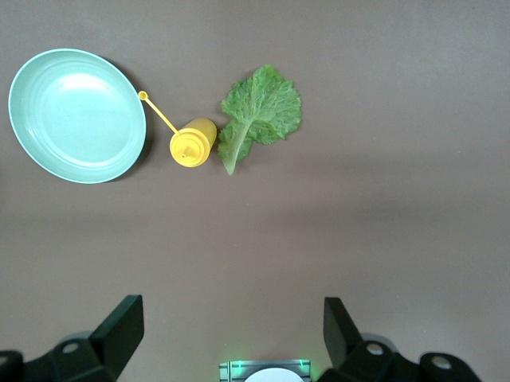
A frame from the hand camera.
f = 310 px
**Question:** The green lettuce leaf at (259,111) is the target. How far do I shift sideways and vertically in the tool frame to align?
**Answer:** 1.7 cm right, 14.7 cm up

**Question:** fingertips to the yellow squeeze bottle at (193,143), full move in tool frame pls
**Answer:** 6.1 cm left, 9.3 cm up, 20.5 cm forward

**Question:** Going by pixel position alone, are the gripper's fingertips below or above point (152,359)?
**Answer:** above

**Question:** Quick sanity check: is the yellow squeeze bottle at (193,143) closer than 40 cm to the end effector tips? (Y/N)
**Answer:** Y

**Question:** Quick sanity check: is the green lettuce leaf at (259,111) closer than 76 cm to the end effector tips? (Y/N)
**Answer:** Y

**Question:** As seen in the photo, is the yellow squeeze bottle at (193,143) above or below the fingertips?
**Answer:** above

